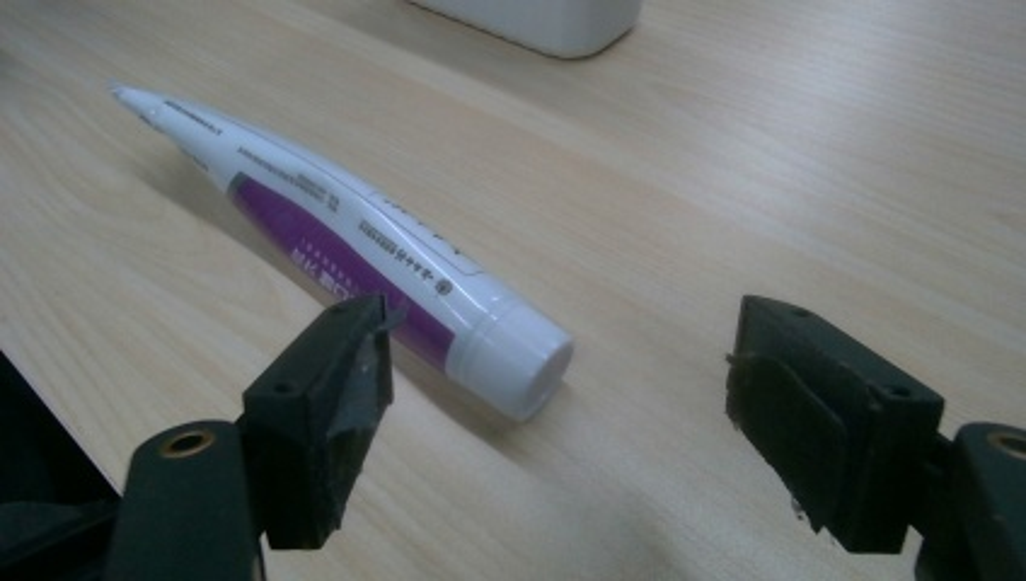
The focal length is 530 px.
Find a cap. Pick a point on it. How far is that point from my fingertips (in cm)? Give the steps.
Where the fingertips would meet: at (553, 331), depth ~ 11.2 cm
Cap: at (511, 369), depth ~ 13.1 cm
Ahead = object depth - fingertip depth = 13.1 - 11.2 = 1.9 cm
Right of the fingertips ~ -0.9 cm
Down from the fingertips ~ 1.1 cm
Straight-line distance = sqrt(ahead**2 + right**2 + down**2) = sqrt(1.9**2 + (-0.9)**2 + 1.1**2) = 2.4 cm
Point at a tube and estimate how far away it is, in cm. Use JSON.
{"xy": [352, 236], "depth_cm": 15.7}
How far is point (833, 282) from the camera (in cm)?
17.8
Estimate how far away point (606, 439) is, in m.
0.147
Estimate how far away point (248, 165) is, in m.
0.172
